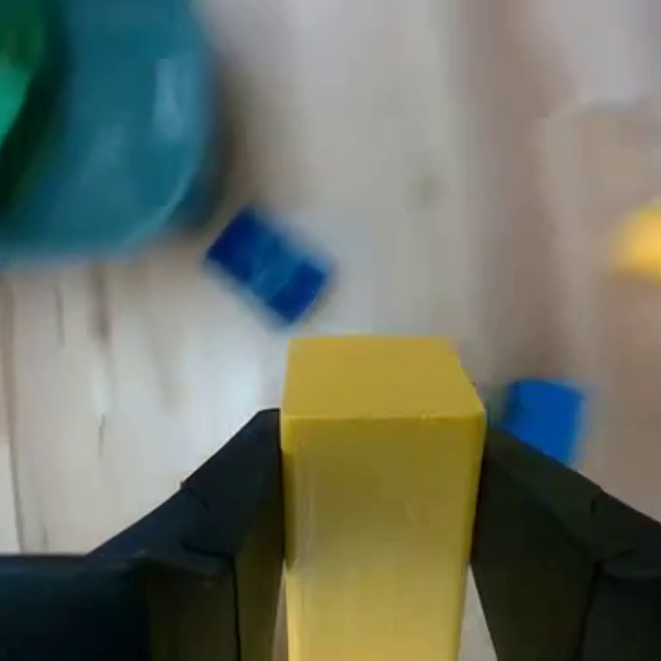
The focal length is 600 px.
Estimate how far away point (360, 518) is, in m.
0.093
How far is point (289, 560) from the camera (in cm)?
9.5
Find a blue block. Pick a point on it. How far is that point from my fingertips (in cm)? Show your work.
Where the fingertips would meet: at (374, 439), depth ≈ 11.0 cm
Blue block: at (254, 254), depth ≈ 25.3 cm
Ahead = object depth − fingertip depth = 25.3 − 11.0 = 14.3 cm
Right of the fingertips ≈ -3.8 cm
Down from the fingertips ≈ -5.3 cm
Straight-line distance = √(ahead² + right² + down²) = √(14.3² + (-3.8)² + (-5.3)²) = 15.7 cm
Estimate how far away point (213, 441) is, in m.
0.275
